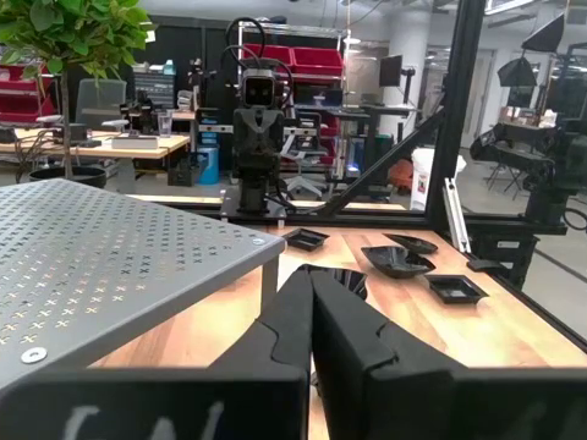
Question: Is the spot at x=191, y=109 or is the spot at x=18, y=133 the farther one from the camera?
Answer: The spot at x=191, y=109

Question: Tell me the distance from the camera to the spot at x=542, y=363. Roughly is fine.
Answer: 42cm

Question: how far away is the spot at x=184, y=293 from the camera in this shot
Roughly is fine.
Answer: 23cm

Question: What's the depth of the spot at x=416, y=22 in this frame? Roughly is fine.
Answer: 425cm

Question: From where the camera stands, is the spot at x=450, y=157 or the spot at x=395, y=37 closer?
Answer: The spot at x=450, y=157

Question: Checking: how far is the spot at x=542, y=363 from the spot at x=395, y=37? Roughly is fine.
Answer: 462cm

